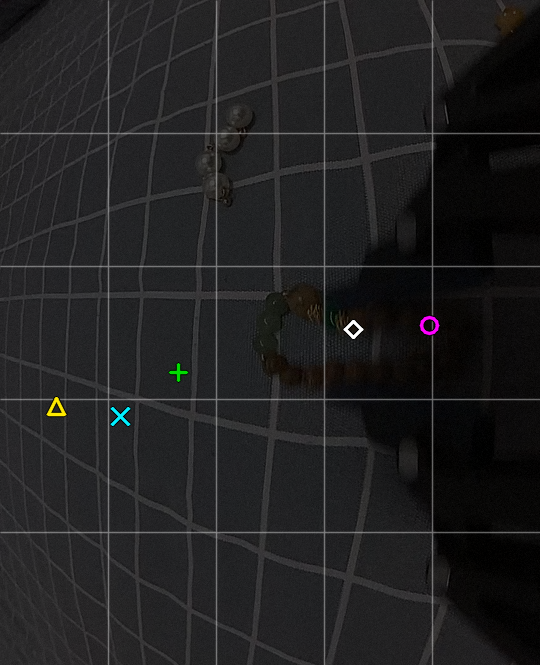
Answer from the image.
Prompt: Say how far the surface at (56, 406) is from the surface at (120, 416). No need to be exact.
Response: 7 centimeters

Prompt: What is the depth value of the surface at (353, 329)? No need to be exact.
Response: 12 centimeters

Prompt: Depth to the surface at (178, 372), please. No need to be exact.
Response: 16 centimeters

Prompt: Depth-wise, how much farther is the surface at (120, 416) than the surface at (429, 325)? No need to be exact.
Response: 7 centimeters

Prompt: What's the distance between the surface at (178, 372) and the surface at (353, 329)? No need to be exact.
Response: 8 centimeters

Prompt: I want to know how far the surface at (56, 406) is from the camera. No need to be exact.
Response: 22 centimeters

